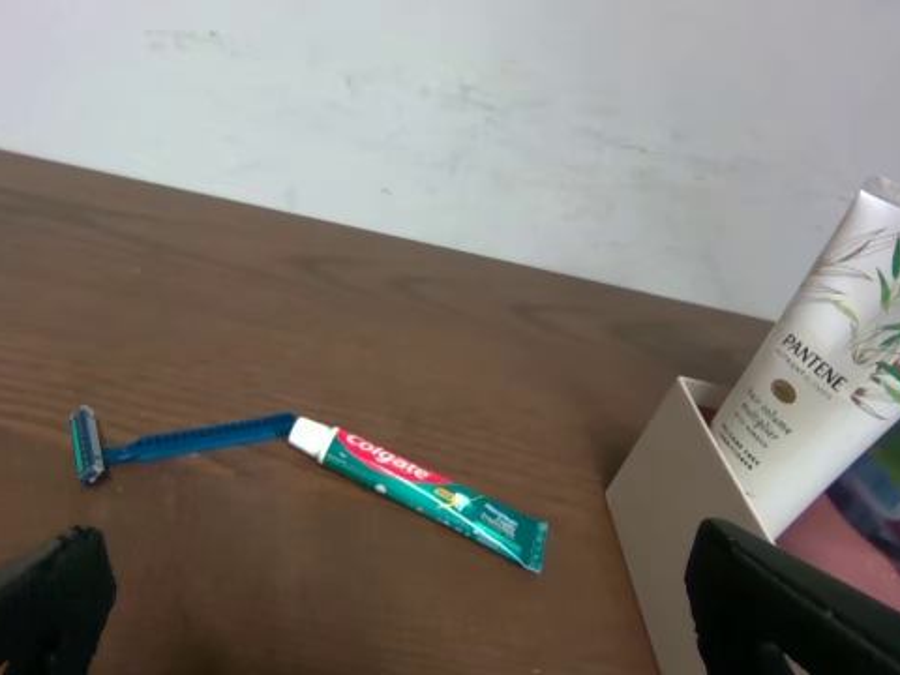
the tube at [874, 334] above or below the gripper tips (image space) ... above
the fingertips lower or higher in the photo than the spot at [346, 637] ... higher
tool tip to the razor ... 9.9 inches
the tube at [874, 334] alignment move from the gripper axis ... right 7.5 inches and down 1.1 inches
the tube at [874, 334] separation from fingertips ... 9.4 inches
